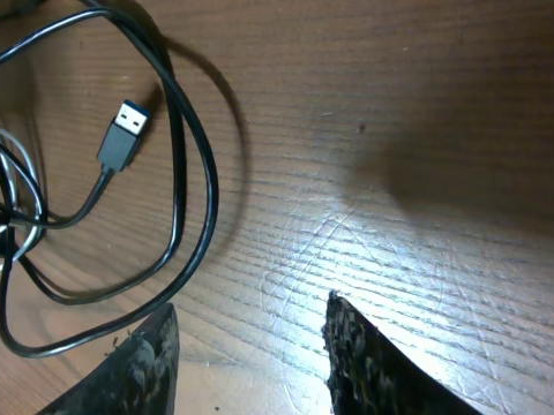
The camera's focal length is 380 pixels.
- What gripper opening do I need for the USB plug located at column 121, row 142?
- Best guess: 16 millimeters.
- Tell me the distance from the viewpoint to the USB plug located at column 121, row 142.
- The USB plug located at column 121, row 142 sits about 174 millimeters away.
